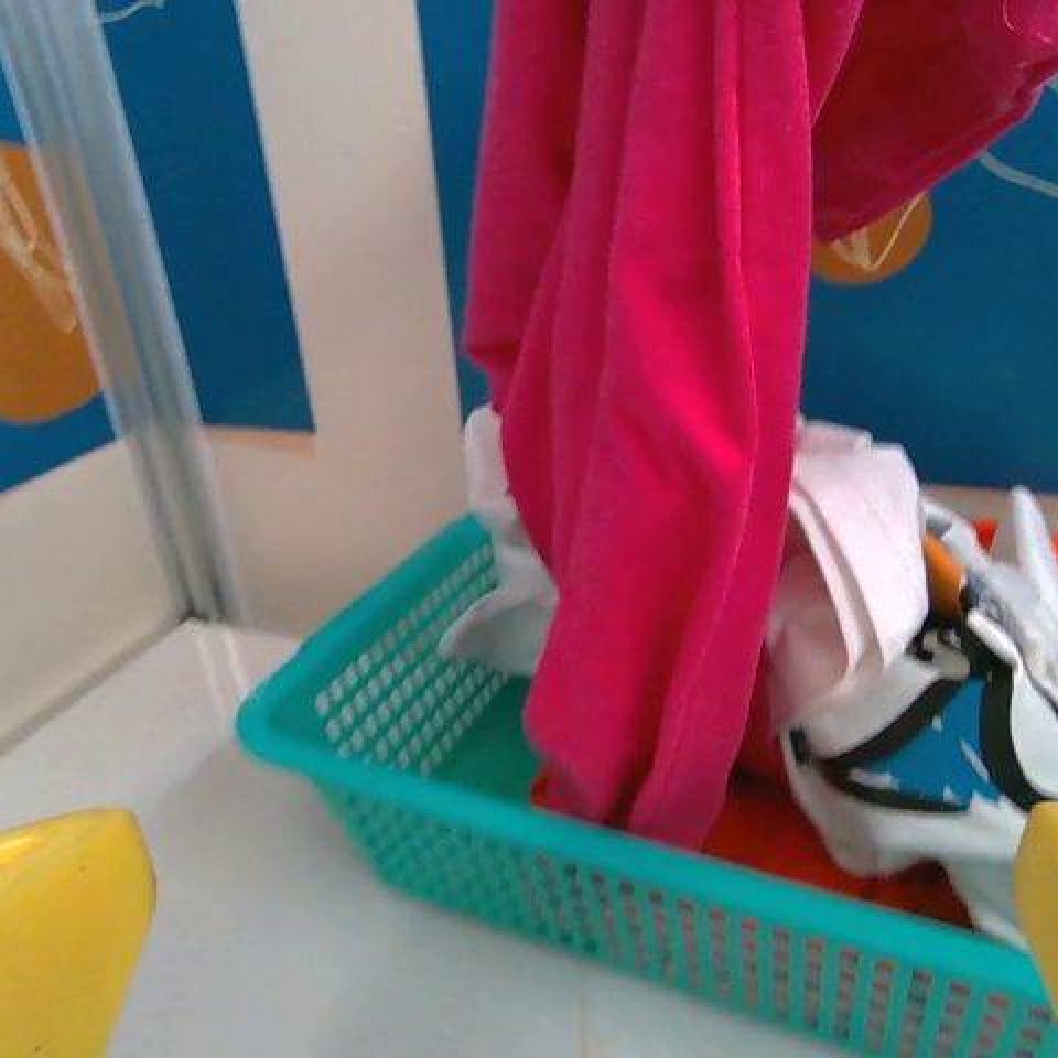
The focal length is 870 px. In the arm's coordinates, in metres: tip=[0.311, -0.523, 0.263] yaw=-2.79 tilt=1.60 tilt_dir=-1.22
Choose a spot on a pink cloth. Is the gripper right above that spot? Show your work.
Pink cloth: pixel (655, 170)
Spot straight below the gripper: below the image
Gap right in the image ≈ 0.021 m
Gap up in the image ≈ 0.127 m
Image right, in the arm's axes = (cos(yaw), sin(yaw)) = (cos(-2.79), sin(-2.79)) = (-0.939, -0.344)
Image up, in the arm's axes = (-sin(yaw), cos(yaw)) = (0.344, -0.939)
Move = gap right × image right + gap up × image up = 0.021 × (-0.939, -0.344) + 0.127 × (0.344, -0.939) = (0.024, -0.126) m
Target = tip + move = (0.311, -0.523) + (0.024, -0.126) = (0.335, -0.649) m
Distance to move = √(0.024² + (-0.126)²) = 0.128 m
Lined up (within 0.02 m)? 0.128 ≥ 0.02, so no
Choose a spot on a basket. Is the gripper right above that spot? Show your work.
Basket: pixel (411, 739)
Spot straight below the gripper: below the image
Gap right in the image ≈ -0.095 m
Gap up in the image ≈ 0.281 m
Image right, in the arm's axes = (cos(yaw), sin(yaw)) = (cos(-2.79), sin(-2.79)) = (-0.939, -0.344)
Image up, in the arm's axes = (-sin(yaw), cos(yaw)) = (0.344, -0.939)
Move = gap right × image right + gap up × image up = -0.095 × (-0.939, -0.344) + 0.281 × (0.344, -0.939) = (0.186, -0.231) m
Target = tip + move = (0.311, -0.523) + (0.186, -0.231) = (0.497, -0.754) m
Distance to move = √(0.186² + (-0.231)²) = 0.297 m
Lined up (within 0.02 m)? 0.297 ≥ 0.02, so no
